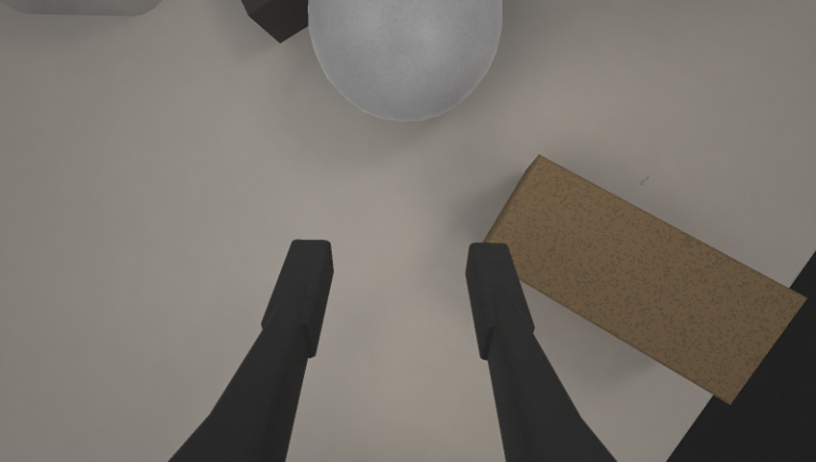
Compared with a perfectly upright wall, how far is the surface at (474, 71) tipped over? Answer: 12 degrees
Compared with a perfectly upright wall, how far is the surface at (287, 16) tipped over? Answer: 0 degrees
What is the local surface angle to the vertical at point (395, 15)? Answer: 67 degrees
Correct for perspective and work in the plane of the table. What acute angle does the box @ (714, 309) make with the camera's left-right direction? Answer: 30 degrees
